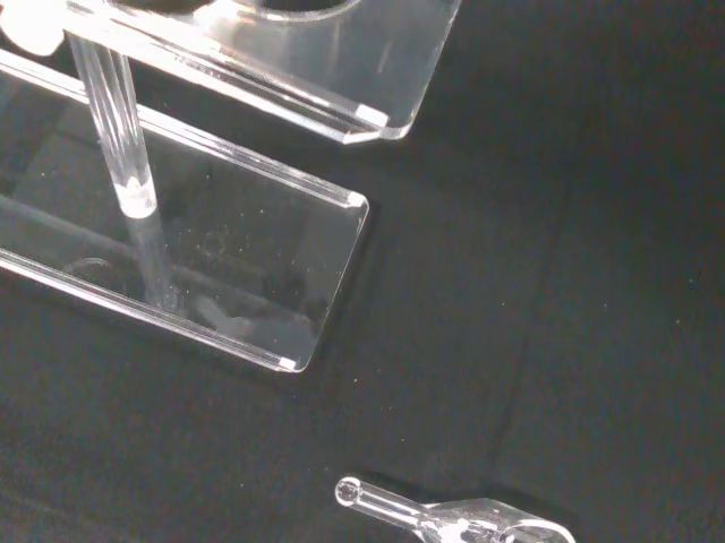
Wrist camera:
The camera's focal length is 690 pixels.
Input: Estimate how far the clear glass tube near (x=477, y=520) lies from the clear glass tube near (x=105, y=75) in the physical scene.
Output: 0.227m
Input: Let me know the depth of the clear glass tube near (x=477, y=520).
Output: 0.297m
